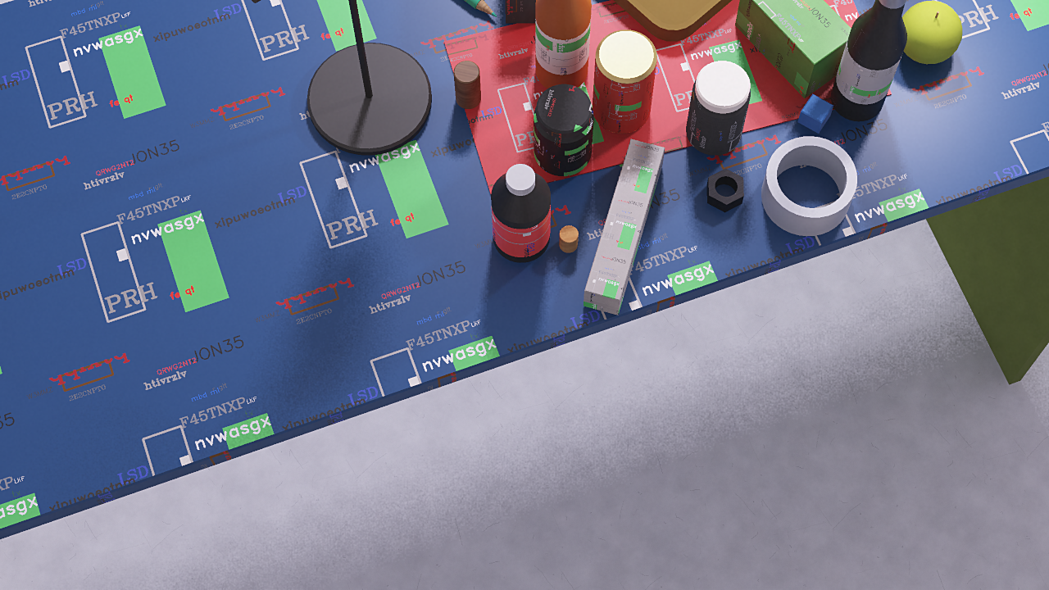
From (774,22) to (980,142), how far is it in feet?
0.889

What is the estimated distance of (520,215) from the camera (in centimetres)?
183.6

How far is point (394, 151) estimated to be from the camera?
1.990 meters

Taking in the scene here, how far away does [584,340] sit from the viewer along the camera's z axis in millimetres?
2830

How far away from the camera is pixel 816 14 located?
1963mm

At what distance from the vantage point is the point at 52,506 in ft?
6.016

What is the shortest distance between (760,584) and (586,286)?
3.152 ft

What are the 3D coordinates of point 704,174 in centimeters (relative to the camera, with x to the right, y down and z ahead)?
(20.0, -13.5, 197.7)

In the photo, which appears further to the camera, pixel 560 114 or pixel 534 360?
pixel 534 360

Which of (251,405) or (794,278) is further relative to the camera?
(794,278)

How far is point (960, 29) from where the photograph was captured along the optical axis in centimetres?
198.9

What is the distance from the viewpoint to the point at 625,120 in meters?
1.961

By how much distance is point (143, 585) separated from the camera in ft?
8.796

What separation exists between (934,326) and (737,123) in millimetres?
1038

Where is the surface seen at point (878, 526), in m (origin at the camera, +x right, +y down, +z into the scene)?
(0.540, 0.353, 2.710)

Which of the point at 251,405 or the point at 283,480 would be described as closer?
the point at 251,405

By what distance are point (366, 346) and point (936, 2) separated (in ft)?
2.444
